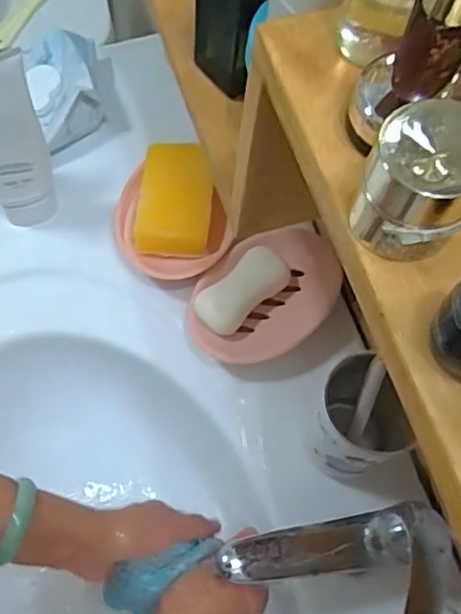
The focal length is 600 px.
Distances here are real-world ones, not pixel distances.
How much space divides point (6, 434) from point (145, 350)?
167mm

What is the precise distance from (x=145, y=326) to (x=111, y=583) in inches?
9.47

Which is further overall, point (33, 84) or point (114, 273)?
point (33, 84)

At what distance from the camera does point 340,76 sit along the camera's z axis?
0.925ft

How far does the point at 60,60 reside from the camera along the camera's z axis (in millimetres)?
664

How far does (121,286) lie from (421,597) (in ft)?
1.262

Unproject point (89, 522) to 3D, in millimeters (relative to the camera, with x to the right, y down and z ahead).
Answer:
(-107, 163, 426)

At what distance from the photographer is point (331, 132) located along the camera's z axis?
0.876 ft

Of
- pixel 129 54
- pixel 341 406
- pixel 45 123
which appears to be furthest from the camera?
pixel 129 54

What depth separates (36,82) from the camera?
66.5 centimetres

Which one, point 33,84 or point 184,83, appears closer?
point 184,83

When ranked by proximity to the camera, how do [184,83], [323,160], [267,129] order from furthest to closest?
1. [184,83]
2. [267,129]
3. [323,160]

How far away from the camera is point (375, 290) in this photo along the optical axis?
236 mm

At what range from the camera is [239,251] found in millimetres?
571

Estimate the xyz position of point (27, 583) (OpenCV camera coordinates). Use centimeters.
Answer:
(-18.7, 25.5, 50.3)

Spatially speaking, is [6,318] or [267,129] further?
[6,318]

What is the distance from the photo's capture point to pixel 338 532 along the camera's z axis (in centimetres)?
42.9

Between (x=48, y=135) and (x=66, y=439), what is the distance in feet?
1.026

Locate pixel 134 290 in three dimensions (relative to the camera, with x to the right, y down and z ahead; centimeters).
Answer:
(-9.6, -1.5, 59.0)

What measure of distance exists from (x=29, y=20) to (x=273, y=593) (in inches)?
34.52

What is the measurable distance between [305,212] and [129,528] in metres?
0.267

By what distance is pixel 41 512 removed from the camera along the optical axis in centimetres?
41.1

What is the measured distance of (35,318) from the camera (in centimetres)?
57.8
